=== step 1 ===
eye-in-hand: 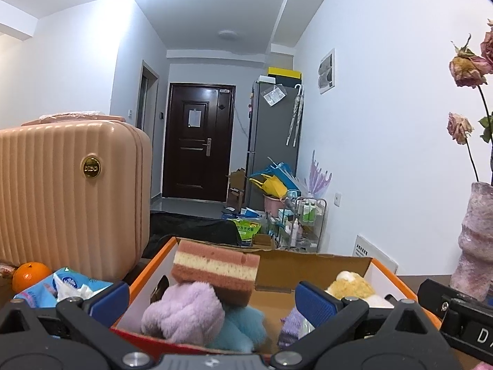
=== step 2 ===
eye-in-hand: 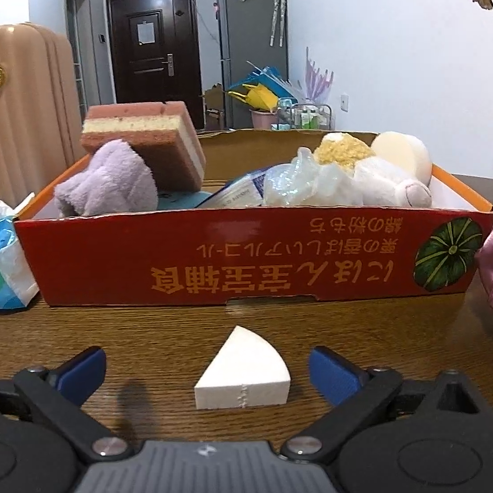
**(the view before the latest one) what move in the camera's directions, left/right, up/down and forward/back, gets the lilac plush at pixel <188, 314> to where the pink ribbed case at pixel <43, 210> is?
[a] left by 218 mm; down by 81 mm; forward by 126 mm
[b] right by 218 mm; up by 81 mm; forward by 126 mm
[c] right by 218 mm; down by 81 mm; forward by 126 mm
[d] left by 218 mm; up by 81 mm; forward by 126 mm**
d

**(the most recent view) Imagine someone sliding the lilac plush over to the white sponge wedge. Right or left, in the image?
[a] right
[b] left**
a

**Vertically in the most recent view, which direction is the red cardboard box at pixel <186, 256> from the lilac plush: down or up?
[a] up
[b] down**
b

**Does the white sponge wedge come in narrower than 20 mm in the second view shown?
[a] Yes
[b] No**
b

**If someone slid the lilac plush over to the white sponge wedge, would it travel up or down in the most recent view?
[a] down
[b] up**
a

